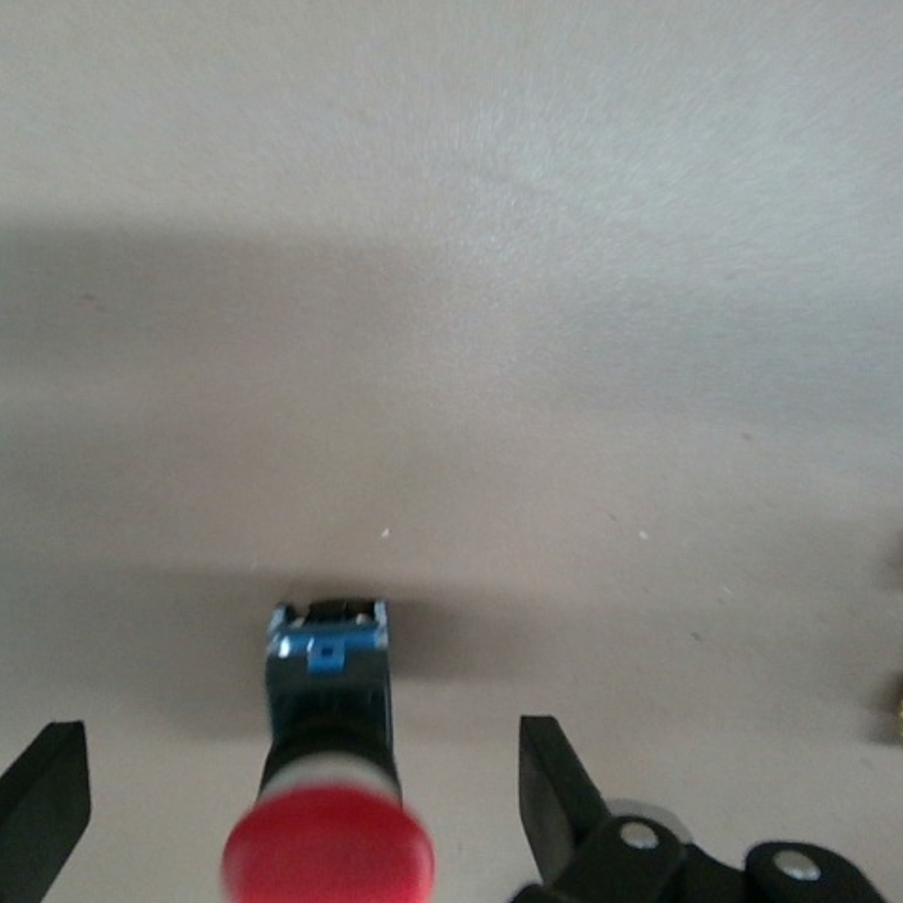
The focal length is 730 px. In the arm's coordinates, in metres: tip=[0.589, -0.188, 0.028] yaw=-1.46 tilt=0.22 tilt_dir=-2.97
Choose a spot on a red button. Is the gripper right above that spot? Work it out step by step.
Red button: at (324, 858)
Where the gripper would land: (308, 735)
Gap right in the picture ≈ 0.004 m
Gap up in the picture ≈ 0.004 m
Picture right, in the arm's axes = (cos(yaw), sin(yaw)) = (cos(-1.46), sin(-1.46)) = (0.111, -0.994)
Picture up, in the arm's axes = (-sin(yaw), cos(yaw)) = (0.994, 0.111)
Move = gap right · picture right + gap up · picture up = 0.004 · (0.111, -0.994) + 0.004 · (0.994, 0.111) = (0.004, -0.004) m
Target = tip + move = (0.589, -0.188) + (0.004, -0.004) = (0.593, -0.192) m
Distance to move = √(0.004² + (-0.004)²) = 0.006 m
Lined up (within 0.02 m)? 0.006 < 0.02, so yes
